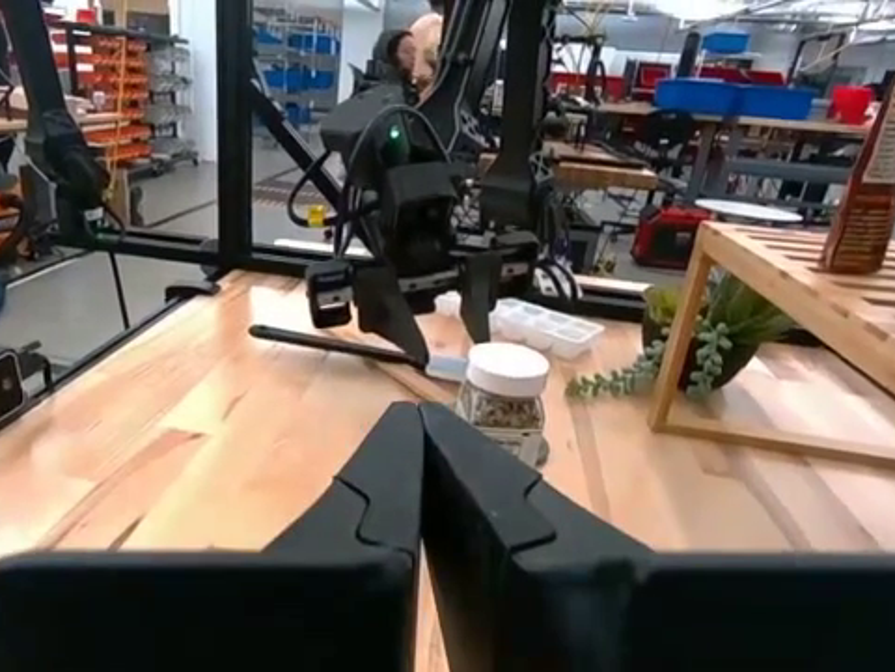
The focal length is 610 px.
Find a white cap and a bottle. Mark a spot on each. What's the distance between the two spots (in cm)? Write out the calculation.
White cap: at (506, 364), depth ≈ 32.4 cm
Bottle: at (498, 404), depth ≈ 31.8 cm
Gap in the image plane ≈ 2.1 cm
Depth gap = 32.4 - 31.8 = 0.6 cm
Straight-line distance = sqrt(gap in the image plane^2 + depth gap^2) = sqrt(2.1^2 + 0.6^2) = 2.2 cm
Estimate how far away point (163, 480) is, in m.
0.387
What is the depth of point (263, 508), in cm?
37.1
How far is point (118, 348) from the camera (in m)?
0.561
